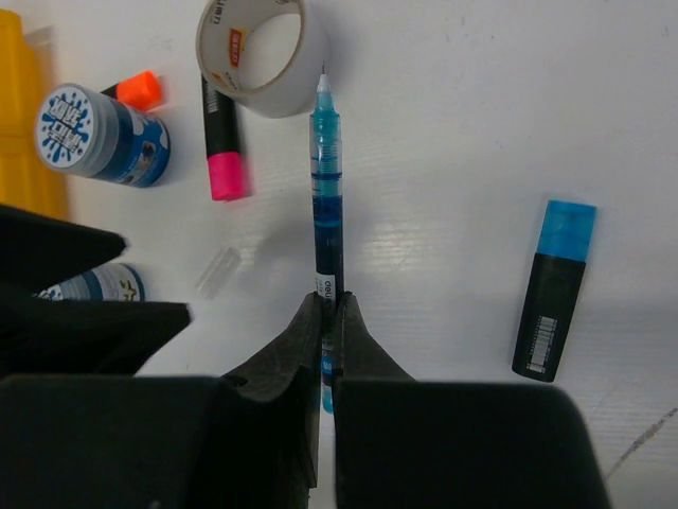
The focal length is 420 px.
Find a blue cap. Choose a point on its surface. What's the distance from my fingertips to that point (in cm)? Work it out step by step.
Where the fingertips would meet: pixel (331, 305), depth: about 14.9 cm
Blue cap: pixel (568, 222), depth: about 23.7 cm
Forward = object depth - fingertip depth = 23.7 - 14.9 = 8.8 cm
Right of the fingertips: about 13.2 cm
Down from the fingertips: about -3.6 cm
Straight-line distance = sqrt(forward^2 + right^2 + down^2) = sqrt(8.8^2 + 13.2^2 + (-3.6)^2) = 16.3 cm
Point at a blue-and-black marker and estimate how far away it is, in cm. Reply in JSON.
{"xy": [558, 264], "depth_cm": 23.6}
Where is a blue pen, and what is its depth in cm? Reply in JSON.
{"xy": [325, 122], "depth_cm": 12.0}
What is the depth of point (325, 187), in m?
0.13
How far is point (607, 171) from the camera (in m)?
0.24
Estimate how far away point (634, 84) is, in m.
0.24
